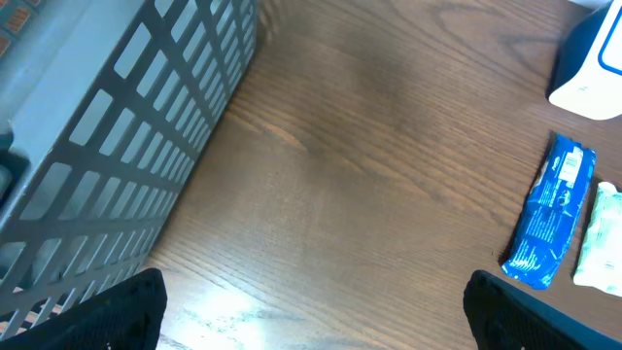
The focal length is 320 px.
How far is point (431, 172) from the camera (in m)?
0.393
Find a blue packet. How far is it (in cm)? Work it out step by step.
Position in the image: (551, 210)
Edges: (526, 282), (577, 142)
Size in pixels = sqrt((577 - 526)**2 + (282 - 142)**2) = 149 px
Real size ~ 18.9 cm
Depth = focal length * real size / size in pixels = 320 * 18.9 / 149 = 40.6 cm
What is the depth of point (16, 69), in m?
0.335
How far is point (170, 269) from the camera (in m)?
0.346
